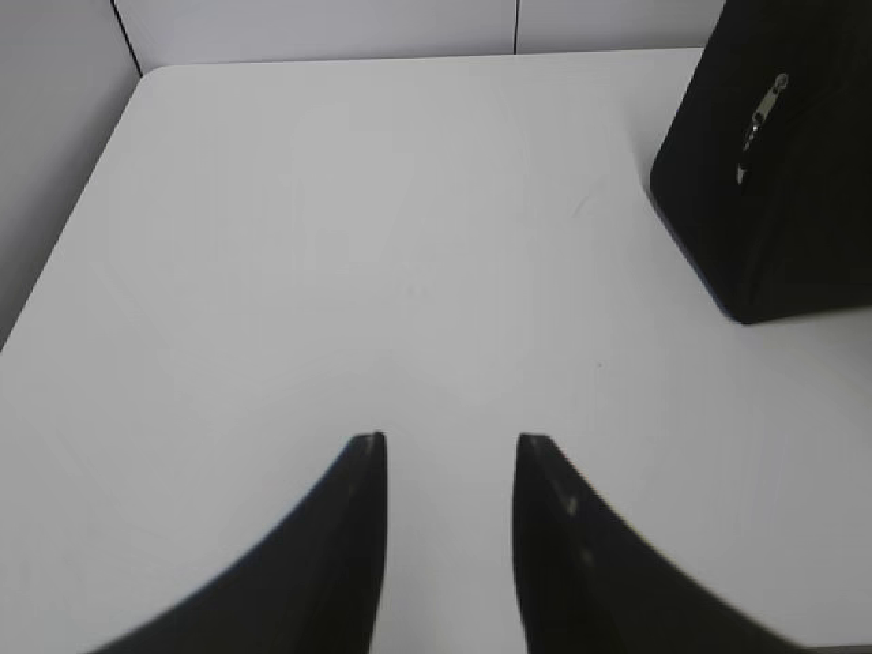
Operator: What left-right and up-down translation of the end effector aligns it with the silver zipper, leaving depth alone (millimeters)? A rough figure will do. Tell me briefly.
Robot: About 184 mm right and 57 mm up.
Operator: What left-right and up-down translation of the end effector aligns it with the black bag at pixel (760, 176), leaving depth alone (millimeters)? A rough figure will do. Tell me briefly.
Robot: About 183 mm right and 5 mm up.
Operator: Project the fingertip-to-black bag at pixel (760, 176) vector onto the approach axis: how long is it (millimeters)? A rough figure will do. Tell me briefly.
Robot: 293 mm more.
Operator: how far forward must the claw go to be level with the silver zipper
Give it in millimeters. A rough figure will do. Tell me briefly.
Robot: Something like 289 mm.
